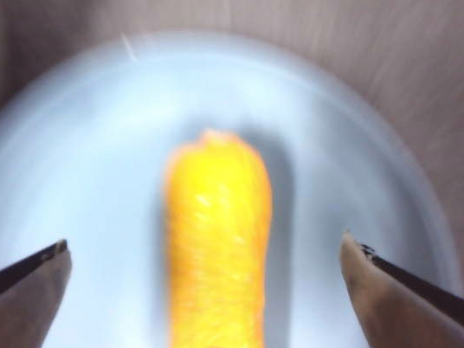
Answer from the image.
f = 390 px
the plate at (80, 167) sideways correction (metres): left: 0.058
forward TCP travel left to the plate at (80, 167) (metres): 0.053
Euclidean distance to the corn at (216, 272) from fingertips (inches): 0.4
